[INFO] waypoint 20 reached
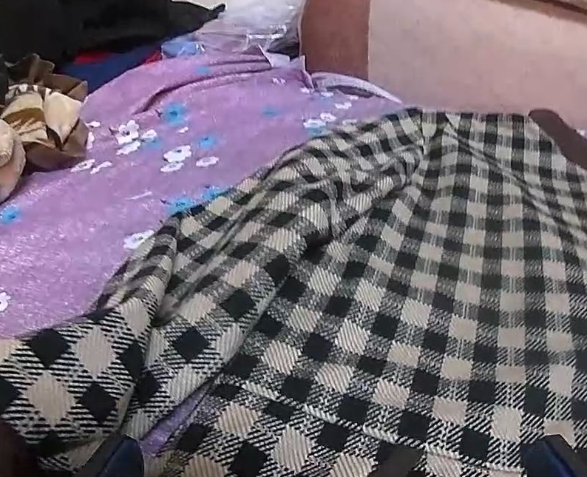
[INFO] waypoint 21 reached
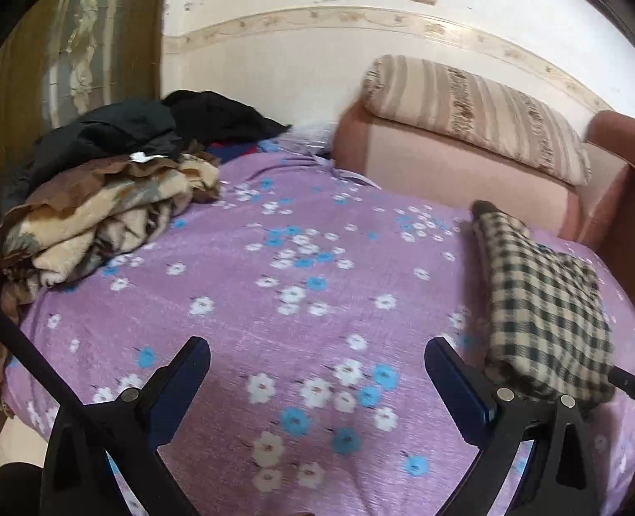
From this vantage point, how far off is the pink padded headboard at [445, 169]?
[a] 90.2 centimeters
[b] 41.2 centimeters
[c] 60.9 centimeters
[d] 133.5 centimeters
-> [c]
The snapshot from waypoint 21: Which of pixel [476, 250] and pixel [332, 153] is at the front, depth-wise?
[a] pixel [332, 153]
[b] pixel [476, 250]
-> [b]
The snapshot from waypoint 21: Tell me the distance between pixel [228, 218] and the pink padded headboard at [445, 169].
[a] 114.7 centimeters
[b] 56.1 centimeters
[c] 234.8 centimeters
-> [b]
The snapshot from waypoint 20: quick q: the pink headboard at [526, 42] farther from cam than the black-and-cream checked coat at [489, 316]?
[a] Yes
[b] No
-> [a]
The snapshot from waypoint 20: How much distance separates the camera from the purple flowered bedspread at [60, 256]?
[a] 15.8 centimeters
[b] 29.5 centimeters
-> [b]
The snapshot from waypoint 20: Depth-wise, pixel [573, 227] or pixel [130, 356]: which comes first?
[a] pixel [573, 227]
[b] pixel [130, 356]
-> [b]
